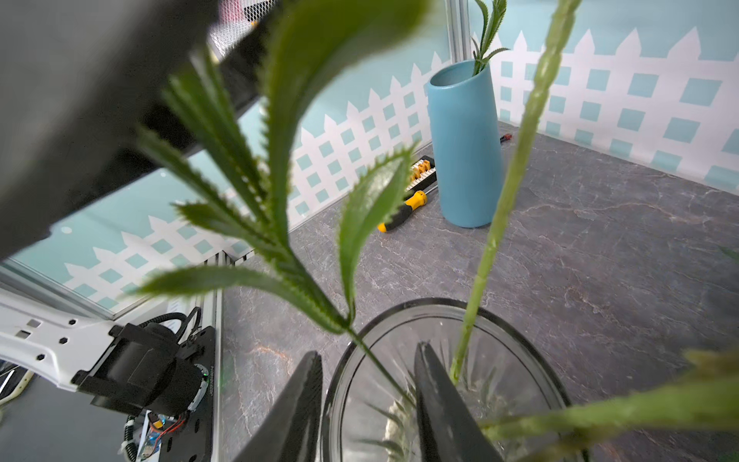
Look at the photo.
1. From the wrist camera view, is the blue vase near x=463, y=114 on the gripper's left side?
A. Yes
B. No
B.
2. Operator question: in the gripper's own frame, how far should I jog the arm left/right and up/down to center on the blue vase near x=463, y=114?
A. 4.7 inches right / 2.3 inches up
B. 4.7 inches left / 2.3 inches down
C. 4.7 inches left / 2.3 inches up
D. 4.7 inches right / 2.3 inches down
A.
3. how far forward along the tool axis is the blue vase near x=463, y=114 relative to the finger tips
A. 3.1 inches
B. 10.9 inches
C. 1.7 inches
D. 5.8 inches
B.
